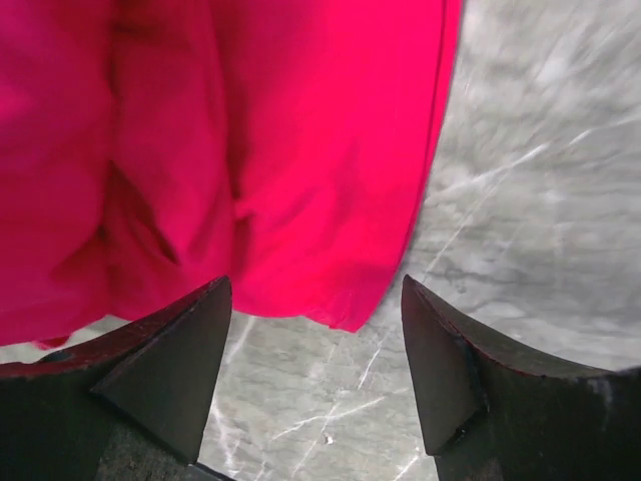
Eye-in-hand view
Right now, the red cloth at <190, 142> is 3.8 in from the gripper tips.
